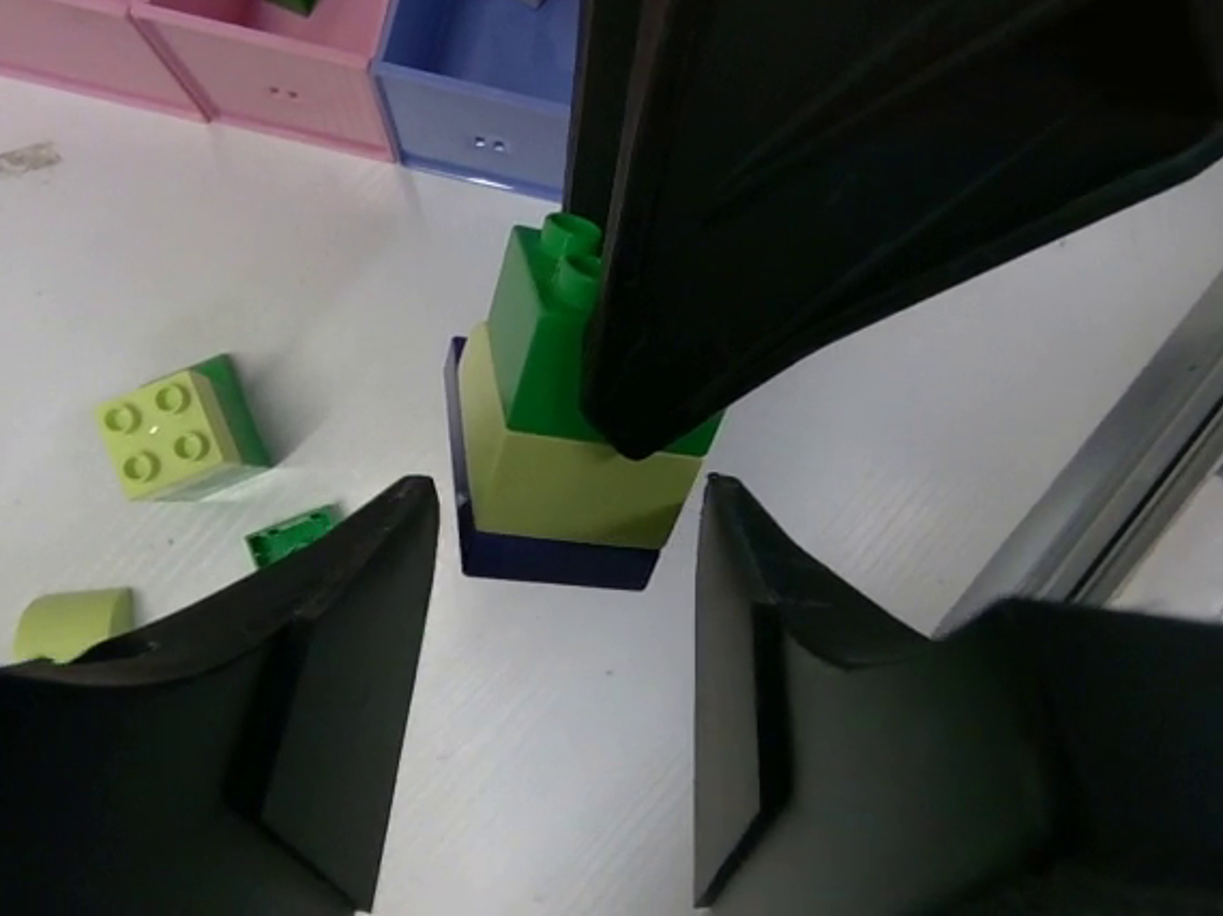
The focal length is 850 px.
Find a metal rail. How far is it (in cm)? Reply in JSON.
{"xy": [1153, 445], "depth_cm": 34.8}
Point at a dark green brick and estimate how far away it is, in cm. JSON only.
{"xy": [541, 316], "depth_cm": 11.3}
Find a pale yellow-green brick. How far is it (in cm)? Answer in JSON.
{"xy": [571, 477], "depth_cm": 12.6}
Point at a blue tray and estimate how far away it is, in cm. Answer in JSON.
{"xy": [453, 112], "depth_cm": 27.8}
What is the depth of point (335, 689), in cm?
9.4
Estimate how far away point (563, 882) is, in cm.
30.6
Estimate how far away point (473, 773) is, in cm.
30.8
